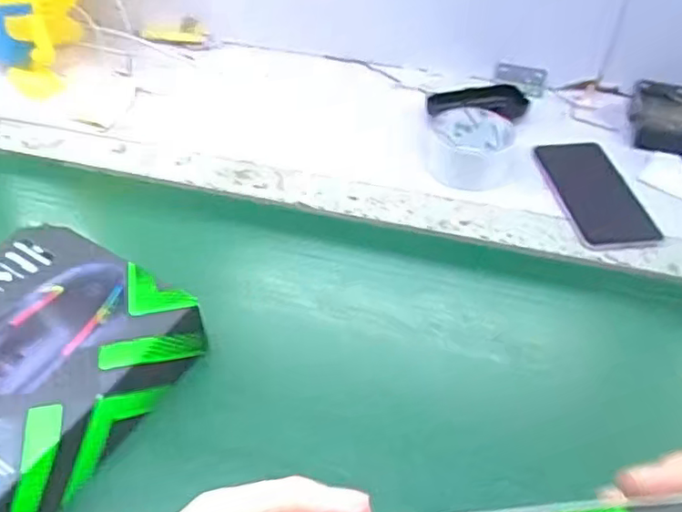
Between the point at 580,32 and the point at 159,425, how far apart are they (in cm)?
59.0

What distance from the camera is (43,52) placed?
2.187ft

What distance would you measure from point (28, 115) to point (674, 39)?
3.266ft

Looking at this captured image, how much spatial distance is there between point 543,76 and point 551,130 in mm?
87

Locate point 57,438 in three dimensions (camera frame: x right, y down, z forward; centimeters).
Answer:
(-16.4, 10.6, 35.0)

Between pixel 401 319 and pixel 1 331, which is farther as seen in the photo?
pixel 401 319

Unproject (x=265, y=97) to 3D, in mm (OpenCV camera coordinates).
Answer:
(-87, -183, 697)

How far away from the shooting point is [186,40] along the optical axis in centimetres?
77.8

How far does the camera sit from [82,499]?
38.5 cm

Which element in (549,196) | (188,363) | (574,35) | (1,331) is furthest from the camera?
(574,35)

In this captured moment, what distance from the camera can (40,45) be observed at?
659mm

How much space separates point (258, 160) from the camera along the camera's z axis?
0.633m

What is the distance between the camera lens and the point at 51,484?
0.357m

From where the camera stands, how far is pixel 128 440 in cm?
40.7

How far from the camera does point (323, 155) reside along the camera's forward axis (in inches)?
25.35

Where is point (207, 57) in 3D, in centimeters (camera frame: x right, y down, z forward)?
(-16.9, -25.0, 76.2)

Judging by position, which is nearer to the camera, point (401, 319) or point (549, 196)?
point (401, 319)

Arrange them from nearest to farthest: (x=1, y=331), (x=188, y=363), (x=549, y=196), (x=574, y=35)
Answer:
1. (x=1, y=331)
2. (x=188, y=363)
3. (x=549, y=196)
4. (x=574, y=35)

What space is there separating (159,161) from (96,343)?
0.274 meters

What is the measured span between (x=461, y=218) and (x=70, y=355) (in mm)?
347

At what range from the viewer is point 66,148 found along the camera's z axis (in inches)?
25.00

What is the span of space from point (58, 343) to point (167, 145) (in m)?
0.298

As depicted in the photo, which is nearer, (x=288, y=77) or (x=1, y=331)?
(x=1, y=331)
